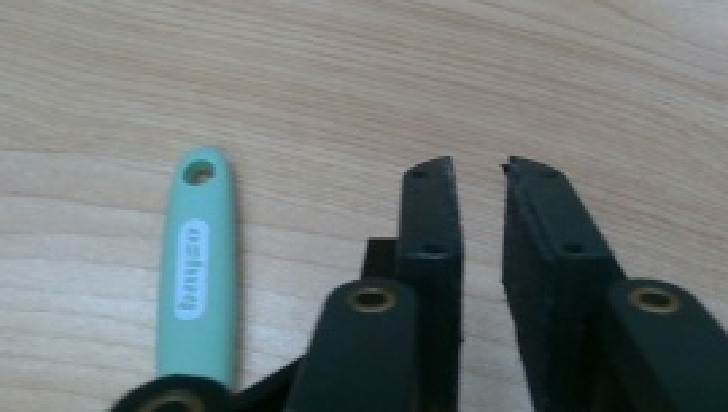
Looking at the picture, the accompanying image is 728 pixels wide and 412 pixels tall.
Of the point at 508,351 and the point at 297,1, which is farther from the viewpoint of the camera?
the point at 297,1

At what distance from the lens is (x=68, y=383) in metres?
0.14

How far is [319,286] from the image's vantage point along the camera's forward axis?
0.476 feet

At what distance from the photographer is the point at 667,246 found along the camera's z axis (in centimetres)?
14.1

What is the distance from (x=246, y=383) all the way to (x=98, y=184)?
0.07m

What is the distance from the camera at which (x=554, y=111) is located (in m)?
0.16

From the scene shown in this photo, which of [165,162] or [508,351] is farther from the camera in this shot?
[165,162]

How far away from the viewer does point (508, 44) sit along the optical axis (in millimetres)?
172

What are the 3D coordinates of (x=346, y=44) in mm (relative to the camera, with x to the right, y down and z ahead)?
(-5, -49, 177)

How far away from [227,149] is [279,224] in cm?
2.8

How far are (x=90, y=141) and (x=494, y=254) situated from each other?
11.4 cm

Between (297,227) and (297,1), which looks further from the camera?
(297,1)

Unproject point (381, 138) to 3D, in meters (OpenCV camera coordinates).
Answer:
(0.005, -0.019, 0.162)

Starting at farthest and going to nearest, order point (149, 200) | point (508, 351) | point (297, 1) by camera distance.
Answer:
point (297, 1) > point (149, 200) > point (508, 351)

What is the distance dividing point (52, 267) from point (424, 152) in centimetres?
9.7

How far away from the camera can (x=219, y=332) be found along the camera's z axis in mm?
136

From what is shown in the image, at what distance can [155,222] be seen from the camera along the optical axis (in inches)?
6.17

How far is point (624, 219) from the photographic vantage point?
0.14 metres

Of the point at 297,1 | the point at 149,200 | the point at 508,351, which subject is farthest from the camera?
the point at 297,1

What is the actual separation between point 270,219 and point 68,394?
0.06 m

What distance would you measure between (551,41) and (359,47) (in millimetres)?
59

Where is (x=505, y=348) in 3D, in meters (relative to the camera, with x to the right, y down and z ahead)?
(0.033, 0.033, 0.134)

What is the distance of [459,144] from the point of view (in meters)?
0.16
